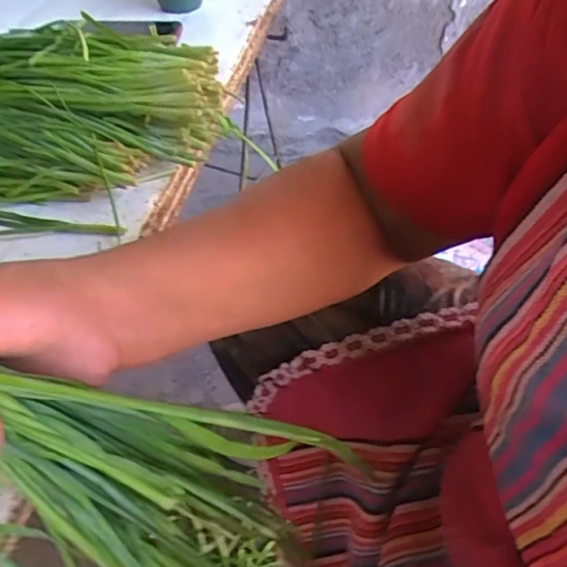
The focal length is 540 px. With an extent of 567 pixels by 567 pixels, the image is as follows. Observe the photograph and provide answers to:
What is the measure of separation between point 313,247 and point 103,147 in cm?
25.0

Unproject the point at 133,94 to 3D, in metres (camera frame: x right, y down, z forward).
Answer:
(-0.136, -0.170, 0.484)

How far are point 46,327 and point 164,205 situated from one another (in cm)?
27.2

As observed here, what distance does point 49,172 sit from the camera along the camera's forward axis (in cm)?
46.8

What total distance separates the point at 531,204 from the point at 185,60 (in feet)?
1.20

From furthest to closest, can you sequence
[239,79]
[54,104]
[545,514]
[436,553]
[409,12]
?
[409,12]
[239,79]
[54,104]
[436,553]
[545,514]

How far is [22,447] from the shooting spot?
221 mm

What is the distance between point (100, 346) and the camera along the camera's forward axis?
0.809 feet

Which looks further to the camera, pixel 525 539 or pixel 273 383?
pixel 273 383

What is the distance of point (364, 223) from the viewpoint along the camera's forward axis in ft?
1.10

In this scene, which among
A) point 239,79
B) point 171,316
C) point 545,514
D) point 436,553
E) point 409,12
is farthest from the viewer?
point 409,12

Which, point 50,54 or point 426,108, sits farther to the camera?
point 50,54

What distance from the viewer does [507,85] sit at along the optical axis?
0.767 ft

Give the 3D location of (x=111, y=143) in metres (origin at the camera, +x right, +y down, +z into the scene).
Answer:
(-0.147, -0.119, 0.458)

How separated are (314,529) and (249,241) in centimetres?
30.4

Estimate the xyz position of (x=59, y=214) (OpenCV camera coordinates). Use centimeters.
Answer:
(-19.2, -5.9, 45.8)

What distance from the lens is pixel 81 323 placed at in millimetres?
237

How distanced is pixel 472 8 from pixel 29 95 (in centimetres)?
90.9

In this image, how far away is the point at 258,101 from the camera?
3.996 feet

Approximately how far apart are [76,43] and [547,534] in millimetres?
531

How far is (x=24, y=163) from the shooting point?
472 mm

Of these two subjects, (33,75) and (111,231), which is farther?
(33,75)

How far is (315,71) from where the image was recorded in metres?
1.19
